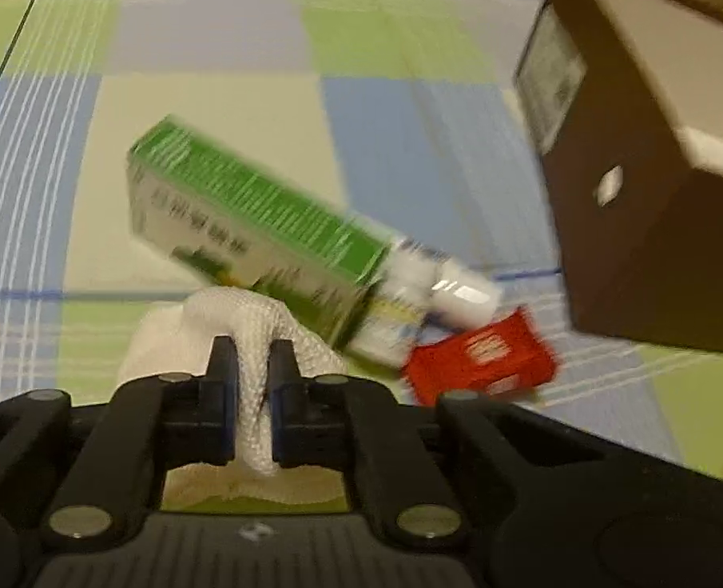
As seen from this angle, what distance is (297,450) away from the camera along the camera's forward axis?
0.10 meters

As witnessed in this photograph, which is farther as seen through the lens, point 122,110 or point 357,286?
point 122,110

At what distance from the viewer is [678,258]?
258mm

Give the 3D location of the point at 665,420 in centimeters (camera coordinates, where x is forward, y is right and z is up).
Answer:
(28.8, 16.5, -7.2)

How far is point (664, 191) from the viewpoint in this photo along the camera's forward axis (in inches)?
9.28

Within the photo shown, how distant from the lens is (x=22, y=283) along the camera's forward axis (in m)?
0.24

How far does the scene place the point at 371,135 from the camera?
36.3 centimetres

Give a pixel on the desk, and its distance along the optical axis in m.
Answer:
(17, 146), 0.287 m

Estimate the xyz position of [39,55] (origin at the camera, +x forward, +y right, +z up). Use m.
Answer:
(0.334, -0.213, 0.157)

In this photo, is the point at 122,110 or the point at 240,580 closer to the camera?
the point at 240,580

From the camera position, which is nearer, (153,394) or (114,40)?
(153,394)

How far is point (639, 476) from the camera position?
72mm

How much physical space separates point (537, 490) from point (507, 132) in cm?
36.7

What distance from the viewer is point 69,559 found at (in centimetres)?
5.4

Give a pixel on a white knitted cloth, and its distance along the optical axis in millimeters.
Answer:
(240, 332), 134 millimeters

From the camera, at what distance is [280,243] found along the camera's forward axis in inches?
8.92

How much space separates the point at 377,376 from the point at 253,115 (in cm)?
18.0

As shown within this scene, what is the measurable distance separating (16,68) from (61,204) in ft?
0.44

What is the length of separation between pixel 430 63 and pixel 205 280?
26.5 centimetres
